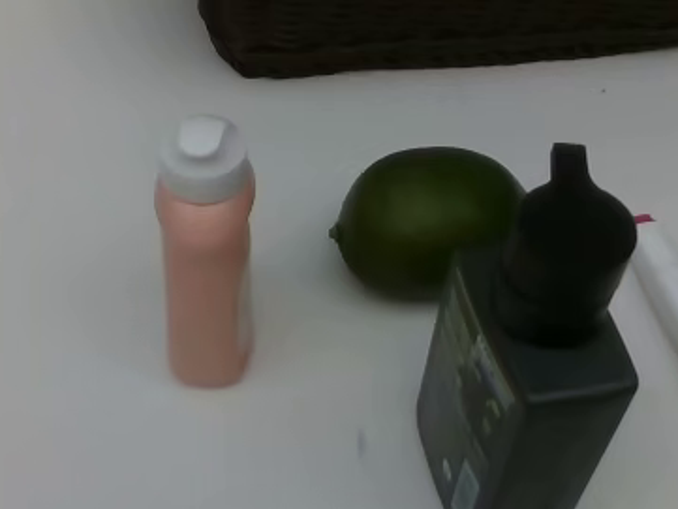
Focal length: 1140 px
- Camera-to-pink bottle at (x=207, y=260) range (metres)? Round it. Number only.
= 0.37
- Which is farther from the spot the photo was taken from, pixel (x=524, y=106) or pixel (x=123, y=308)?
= pixel (x=524, y=106)
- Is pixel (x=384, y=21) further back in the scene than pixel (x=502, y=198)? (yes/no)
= Yes
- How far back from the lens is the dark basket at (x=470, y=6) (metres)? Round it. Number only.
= 0.52
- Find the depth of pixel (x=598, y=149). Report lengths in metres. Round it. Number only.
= 0.53
